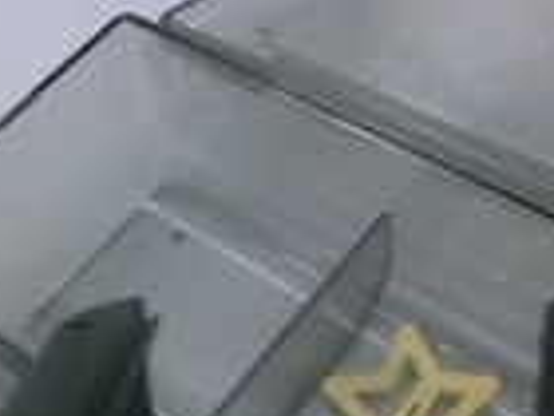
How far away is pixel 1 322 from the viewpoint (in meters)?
0.173

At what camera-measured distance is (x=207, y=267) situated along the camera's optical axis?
181 mm

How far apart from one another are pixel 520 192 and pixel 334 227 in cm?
4.6

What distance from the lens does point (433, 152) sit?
14.7cm

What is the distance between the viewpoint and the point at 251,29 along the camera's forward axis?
0.226m

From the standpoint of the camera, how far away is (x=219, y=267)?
7.11 inches

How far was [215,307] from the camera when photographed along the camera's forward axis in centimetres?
17.5

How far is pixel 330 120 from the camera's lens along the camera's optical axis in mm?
156

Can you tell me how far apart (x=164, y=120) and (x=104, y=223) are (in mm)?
25

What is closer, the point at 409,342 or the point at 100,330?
the point at 100,330

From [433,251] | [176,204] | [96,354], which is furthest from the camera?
[176,204]

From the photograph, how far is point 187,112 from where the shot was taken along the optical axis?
7.17 inches

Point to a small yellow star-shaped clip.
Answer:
(409, 414)

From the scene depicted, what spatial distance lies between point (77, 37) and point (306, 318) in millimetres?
125

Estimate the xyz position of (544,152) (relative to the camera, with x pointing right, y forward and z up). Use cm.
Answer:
(5.7, 18.7, 1.1)

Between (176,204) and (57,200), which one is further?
(176,204)

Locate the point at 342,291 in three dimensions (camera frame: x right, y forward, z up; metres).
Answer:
(0.012, 0.153, -0.015)

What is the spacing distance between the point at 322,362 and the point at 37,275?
6.3 centimetres
